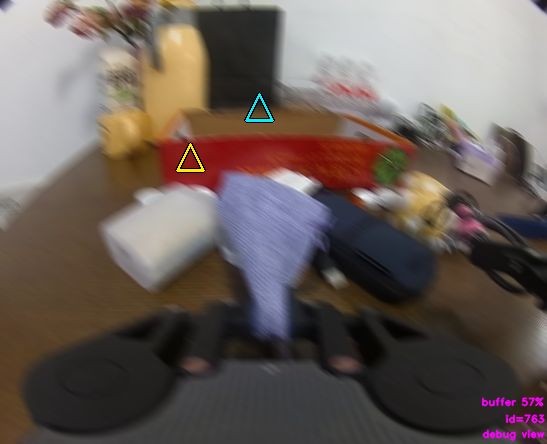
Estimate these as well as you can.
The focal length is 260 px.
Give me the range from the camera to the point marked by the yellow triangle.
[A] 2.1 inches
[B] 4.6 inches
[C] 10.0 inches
C
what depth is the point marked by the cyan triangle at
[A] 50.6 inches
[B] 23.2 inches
B
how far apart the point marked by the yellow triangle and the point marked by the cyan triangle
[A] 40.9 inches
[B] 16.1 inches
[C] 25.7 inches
B
